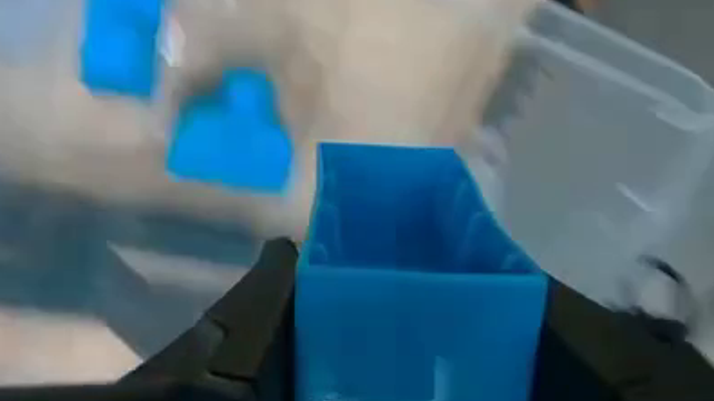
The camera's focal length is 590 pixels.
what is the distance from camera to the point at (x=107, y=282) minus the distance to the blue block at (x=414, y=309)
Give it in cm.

Behind the blue block at (x=414, y=309), at a greater camera distance, sits the point at (x=107, y=282), by 28.1 centimetres.

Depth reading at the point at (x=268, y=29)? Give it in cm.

Relative to the camera, the point at (x=268, y=29) sits at a depth of 29.9 centimetres.

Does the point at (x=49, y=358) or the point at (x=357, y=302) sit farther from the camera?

As for the point at (x=49, y=358) and the point at (x=357, y=302), the farther away is the point at (x=49, y=358).

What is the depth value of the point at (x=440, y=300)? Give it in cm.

From the viewpoint of this photo, the point at (x=440, y=300) is 7.6 centimetres away.

